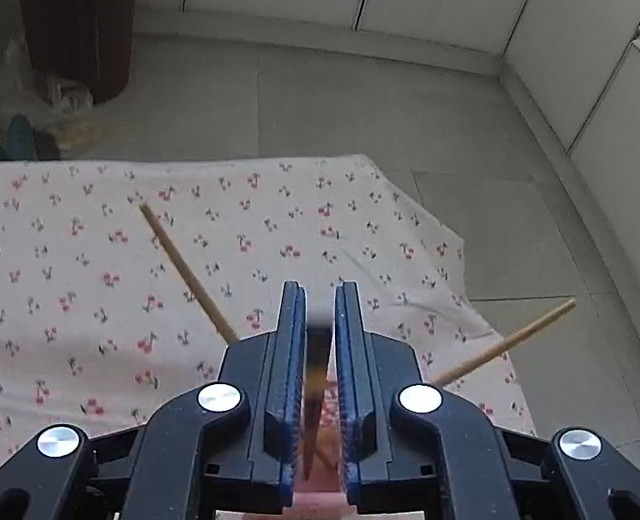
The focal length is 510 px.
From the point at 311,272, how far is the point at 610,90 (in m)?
0.750

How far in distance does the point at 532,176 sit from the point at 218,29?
30.86 inches

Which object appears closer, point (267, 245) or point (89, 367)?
point (89, 367)

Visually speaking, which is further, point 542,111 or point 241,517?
point 542,111

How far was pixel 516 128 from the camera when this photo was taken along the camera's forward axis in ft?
3.790

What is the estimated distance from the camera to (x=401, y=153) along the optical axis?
1.008 m

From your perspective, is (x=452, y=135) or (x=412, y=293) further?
(x=452, y=135)

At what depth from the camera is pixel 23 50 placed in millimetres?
789

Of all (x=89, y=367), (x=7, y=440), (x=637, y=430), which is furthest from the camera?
(x=637, y=430)

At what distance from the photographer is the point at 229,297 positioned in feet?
1.357

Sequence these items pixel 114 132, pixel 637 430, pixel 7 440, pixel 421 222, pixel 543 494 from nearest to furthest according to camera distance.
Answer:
pixel 543 494, pixel 7 440, pixel 421 222, pixel 637 430, pixel 114 132

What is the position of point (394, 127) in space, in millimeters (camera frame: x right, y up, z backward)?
(159, 279, -1059)

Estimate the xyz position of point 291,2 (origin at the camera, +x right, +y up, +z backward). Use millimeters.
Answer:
(-65, 567, -1037)

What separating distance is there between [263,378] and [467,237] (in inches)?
33.47

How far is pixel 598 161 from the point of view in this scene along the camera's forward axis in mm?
883

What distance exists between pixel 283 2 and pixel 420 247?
80.1 cm

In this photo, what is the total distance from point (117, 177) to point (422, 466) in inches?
17.84

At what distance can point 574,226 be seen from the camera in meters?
0.977

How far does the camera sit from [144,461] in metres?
0.067

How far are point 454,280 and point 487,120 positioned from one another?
0.751 metres

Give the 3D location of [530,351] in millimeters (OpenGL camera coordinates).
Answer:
(332, -155, -769)

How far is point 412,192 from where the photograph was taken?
94.1 cm

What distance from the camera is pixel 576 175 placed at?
979 millimetres
